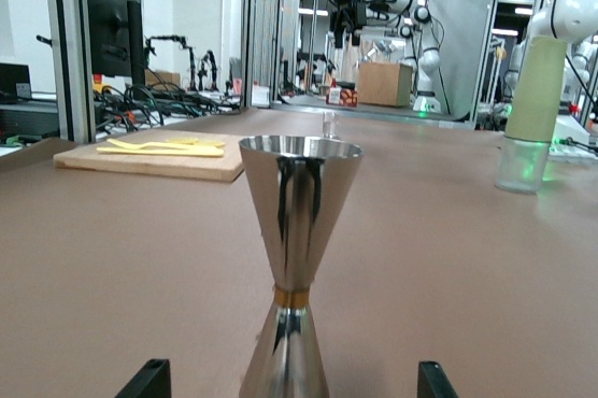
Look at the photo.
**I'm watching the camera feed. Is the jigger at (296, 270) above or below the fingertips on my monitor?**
above

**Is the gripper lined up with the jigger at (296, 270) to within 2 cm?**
nope

